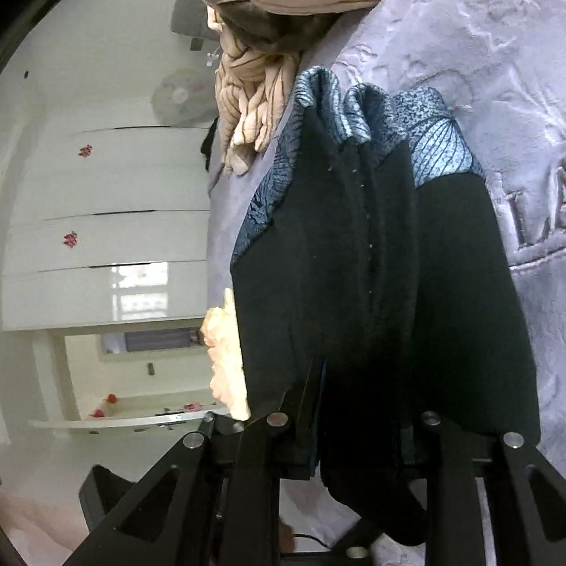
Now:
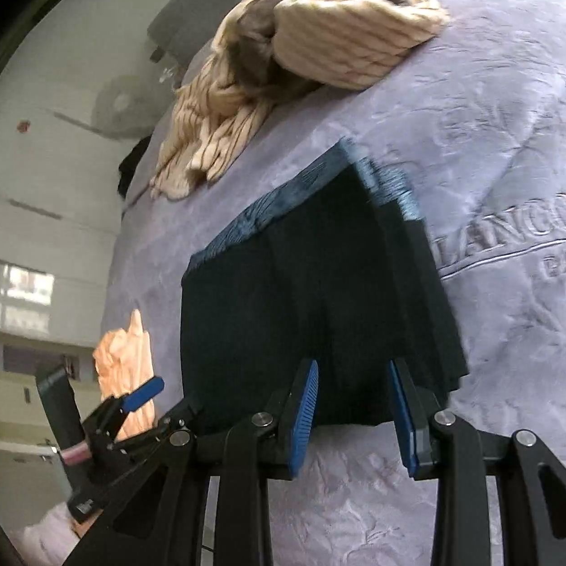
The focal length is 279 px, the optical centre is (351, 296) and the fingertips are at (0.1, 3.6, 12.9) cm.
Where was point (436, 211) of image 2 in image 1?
[502, 145]
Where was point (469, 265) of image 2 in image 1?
[564, 247]
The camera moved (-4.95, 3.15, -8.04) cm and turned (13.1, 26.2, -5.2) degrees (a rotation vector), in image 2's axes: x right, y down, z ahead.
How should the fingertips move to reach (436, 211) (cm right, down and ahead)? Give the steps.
In image 1: (502, 145)
Lens distortion: too large to triangulate
Depth ≈ 20.8 cm
Right of the camera ≈ 6.8 cm
Down from the camera ≈ -6.8 cm
From the fingertips = (right, down, depth) - fingertips = (6.8, -6.8, 20.8) - (0.1, 3.6, 12.9) = (6.7, -10.4, 7.9) cm
Between the fingers? no
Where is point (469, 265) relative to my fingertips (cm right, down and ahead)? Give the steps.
In image 1: (564, 247)
Lens distortion: too large to triangulate
Depth ≈ 18.8 cm
Right of the camera ≈ 8.5 cm
Down from the camera ≈ -2.3 cm
From the fingertips = (right, down, depth) - fingertips = (8.5, -2.3, 18.8) - (0.1, 3.6, 12.9) = (8.4, -5.9, 5.9) cm
Between the fingers? no
